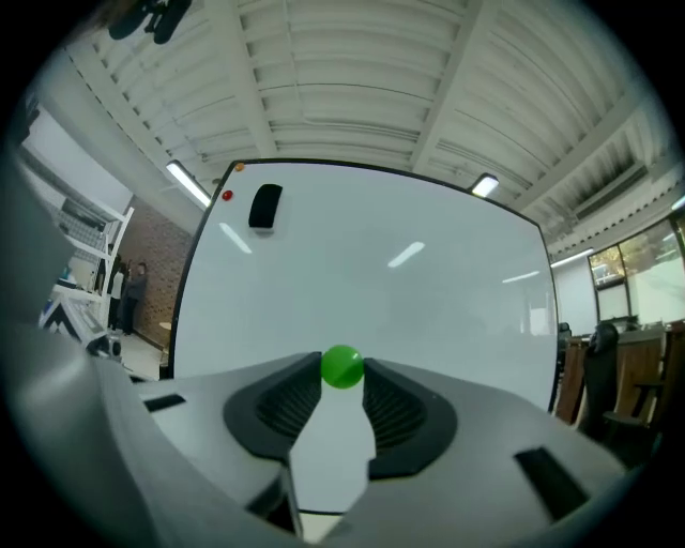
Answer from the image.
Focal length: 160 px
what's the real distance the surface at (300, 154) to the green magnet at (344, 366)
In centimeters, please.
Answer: 207.5 cm.
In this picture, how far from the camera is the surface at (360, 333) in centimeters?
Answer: 27.9 cm.
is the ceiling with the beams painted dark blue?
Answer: it's actually white, not dark blue.
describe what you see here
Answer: a wide fisheye view of a gripper in front of a big whiteboard, in a room with a white beamed ceiling, some people off to the left and chairs on the right.
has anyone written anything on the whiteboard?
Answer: no, there's no writing on the whiteboard.
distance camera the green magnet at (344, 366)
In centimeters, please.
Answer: 10.3 cm.
